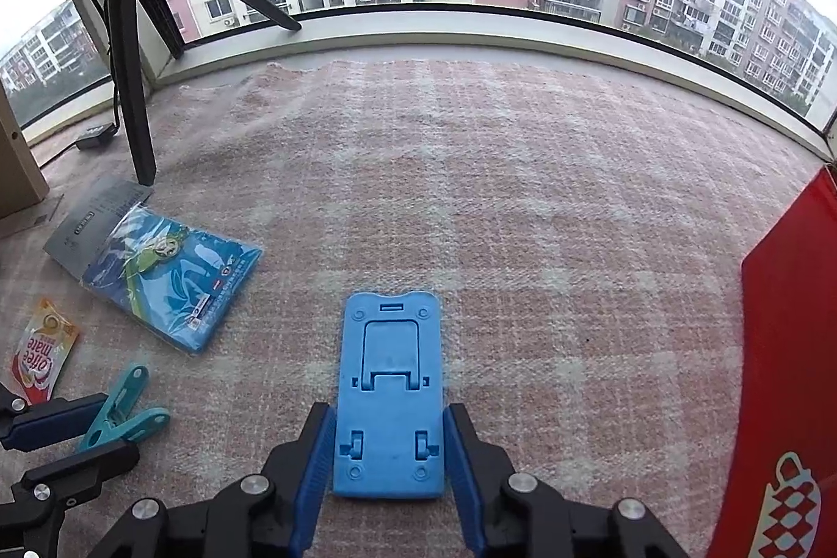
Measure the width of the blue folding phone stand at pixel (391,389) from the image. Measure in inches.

1.4 inches

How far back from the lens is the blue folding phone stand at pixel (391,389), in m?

0.127 metres

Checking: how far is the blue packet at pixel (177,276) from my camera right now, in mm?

158 millimetres

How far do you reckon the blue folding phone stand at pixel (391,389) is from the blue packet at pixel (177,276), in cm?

11.4 centimetres

